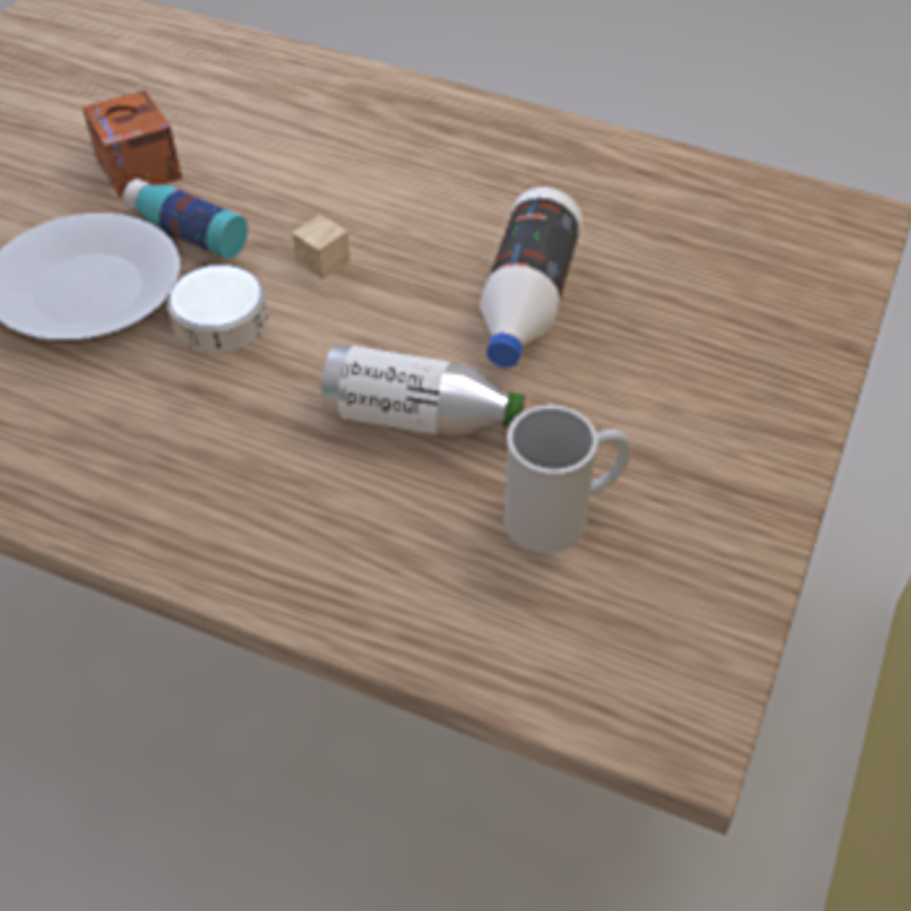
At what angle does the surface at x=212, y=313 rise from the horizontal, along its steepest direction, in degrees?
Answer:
3
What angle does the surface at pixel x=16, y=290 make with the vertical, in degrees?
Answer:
63
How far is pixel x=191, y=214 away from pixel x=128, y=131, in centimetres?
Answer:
12.3
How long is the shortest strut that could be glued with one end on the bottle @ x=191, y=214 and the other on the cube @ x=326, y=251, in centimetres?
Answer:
5.4
